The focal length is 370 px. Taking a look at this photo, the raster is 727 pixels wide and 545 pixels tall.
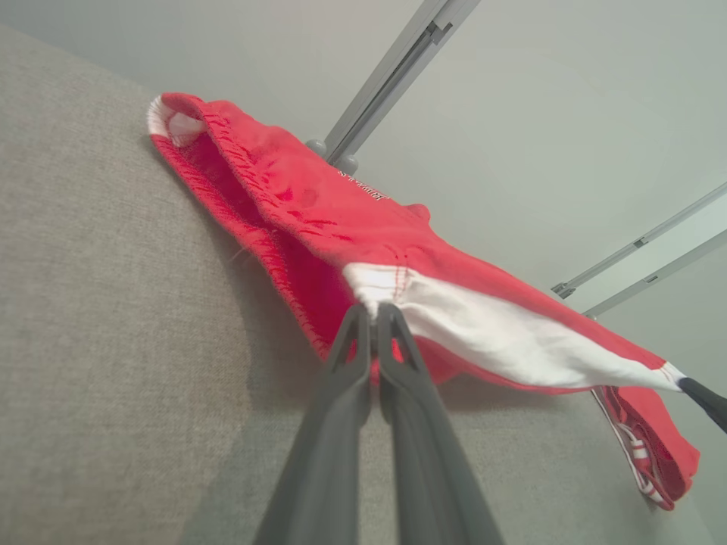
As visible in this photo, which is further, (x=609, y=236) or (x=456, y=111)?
(x=609, y=236)

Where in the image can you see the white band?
(379, 291)

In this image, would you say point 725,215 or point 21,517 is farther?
point 725,215

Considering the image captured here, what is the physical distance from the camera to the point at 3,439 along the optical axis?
3.66 inches

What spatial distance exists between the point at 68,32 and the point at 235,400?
1.782ft

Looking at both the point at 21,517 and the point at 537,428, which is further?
the point at 537,428

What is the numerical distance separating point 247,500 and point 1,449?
0.217 ft

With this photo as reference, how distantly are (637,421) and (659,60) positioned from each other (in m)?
0.648

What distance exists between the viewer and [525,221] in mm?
940

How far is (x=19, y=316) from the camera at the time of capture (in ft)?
0.362

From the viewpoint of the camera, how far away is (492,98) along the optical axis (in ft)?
2.123

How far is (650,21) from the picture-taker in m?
0.565

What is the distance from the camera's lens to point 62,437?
0.100m

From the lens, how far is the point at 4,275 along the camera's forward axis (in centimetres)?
11.4

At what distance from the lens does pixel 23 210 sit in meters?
0.130

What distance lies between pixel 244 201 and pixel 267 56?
1.423ft

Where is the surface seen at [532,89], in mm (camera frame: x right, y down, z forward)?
(303, -328, 646)

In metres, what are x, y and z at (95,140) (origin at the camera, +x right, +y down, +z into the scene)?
(-0.122, -0.060, 0.169)
